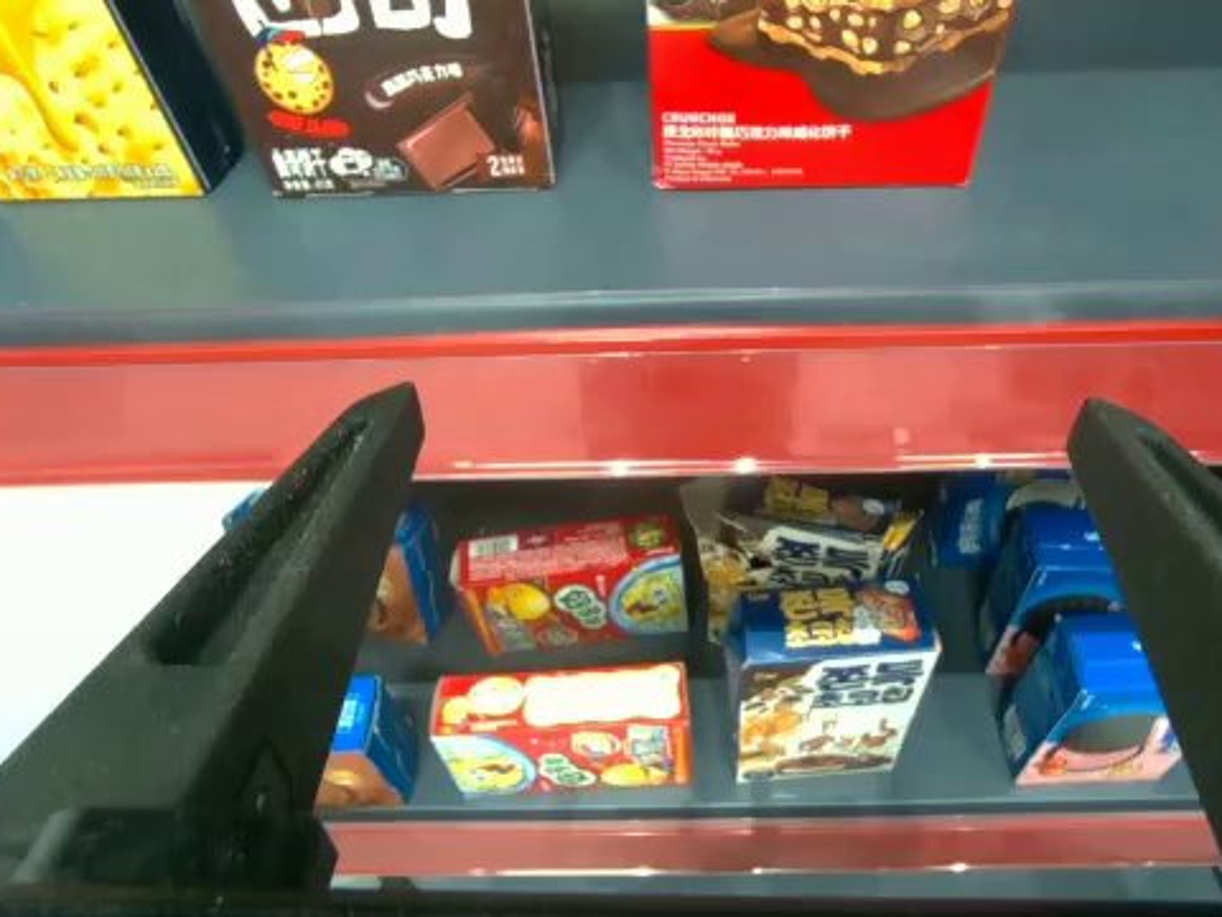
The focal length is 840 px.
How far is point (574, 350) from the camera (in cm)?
22.3
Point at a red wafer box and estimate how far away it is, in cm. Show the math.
Location: (586, 727)
Endpoints: (434, 738), (688, 723)
Apparent span = √((688 − 434)² + (738 − 723)²) = 254 px
True span ≈ 14.1 cm
Distance from the camera = focal length × true span ÷ apparent span = 840 × 14.1 ÷ 254 = 46.6 cm
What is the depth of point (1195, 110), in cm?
29.3
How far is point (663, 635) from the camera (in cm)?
57.6
